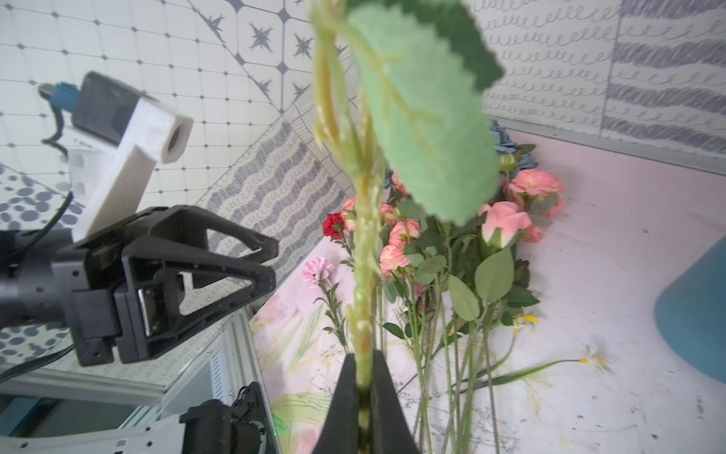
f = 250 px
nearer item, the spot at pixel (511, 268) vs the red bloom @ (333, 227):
The spot at pixel (511, 268)
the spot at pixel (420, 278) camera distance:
38.5 centimeters
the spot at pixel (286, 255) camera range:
68.7 centimeters
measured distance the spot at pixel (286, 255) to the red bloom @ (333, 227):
17.9 centimeters
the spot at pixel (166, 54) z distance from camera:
40.6 centimeters
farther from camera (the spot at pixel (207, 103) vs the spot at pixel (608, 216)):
The spot at pixel (207, 103)
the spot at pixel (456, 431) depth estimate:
32.1 centimeters
